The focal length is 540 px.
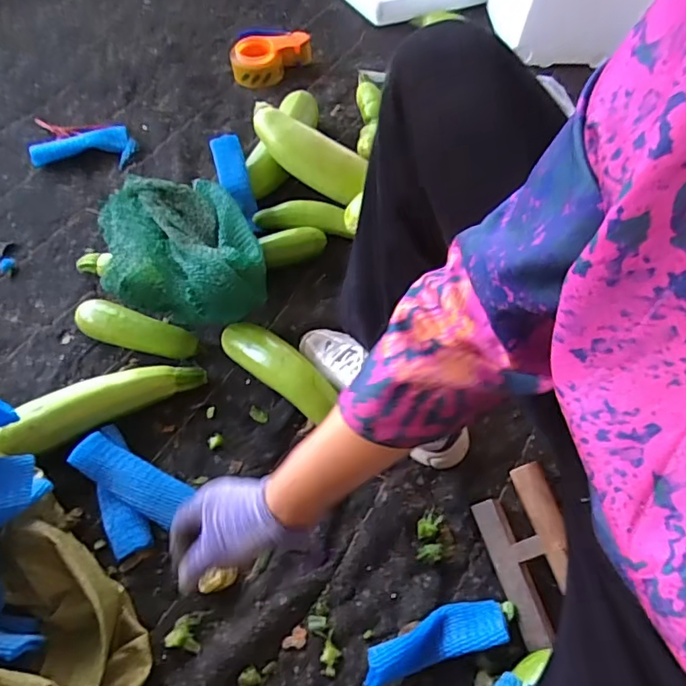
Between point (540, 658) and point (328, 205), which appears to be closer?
point (540, 658)

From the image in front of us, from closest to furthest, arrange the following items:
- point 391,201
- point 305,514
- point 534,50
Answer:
point 305,514
point 391,201
point 534,50

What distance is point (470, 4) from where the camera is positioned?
124.2 cm

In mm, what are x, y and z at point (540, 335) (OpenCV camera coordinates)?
(114, -4, 311)

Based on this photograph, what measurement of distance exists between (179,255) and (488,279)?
495 mm

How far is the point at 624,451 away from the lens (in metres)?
0.240

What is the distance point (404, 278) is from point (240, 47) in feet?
2.419

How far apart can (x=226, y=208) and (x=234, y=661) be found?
0.564 metres

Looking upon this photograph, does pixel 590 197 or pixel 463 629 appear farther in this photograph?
pixel 463 629

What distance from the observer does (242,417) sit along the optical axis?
71.5 cm

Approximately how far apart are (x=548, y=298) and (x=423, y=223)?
10.75 inches

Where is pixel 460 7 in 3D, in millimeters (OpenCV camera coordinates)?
(271, -777, 1230)

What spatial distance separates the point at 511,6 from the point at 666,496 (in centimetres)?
129.3

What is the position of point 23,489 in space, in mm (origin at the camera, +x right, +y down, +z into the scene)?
(-320, 147, 538)

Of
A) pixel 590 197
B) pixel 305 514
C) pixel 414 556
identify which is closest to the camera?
pixel 590 197

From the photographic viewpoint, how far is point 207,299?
2.206ft

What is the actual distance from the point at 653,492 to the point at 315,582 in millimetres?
465

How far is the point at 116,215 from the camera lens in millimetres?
733

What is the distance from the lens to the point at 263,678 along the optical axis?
0.564 m

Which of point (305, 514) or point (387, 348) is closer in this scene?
point (387, 348)

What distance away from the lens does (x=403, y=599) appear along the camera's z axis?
0.614m

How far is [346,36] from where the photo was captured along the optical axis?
116.4cm

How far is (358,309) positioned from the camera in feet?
2.013
